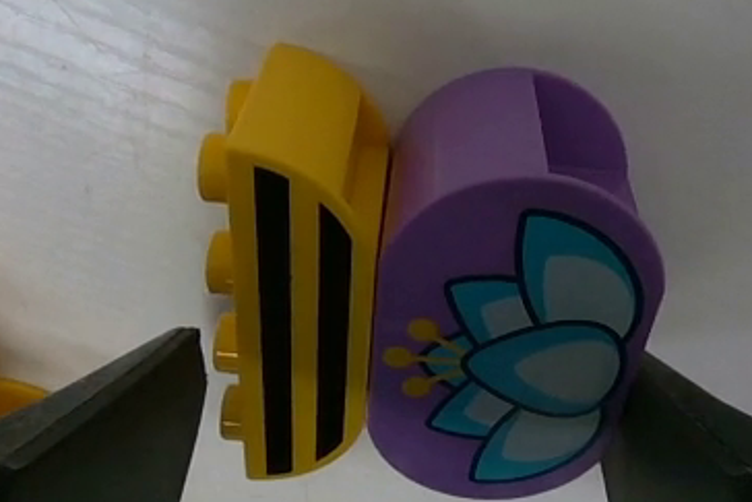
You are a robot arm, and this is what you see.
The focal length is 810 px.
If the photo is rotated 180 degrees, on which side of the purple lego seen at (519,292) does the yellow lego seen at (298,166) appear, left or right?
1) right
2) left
1
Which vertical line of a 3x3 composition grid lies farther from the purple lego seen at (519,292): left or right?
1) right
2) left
2
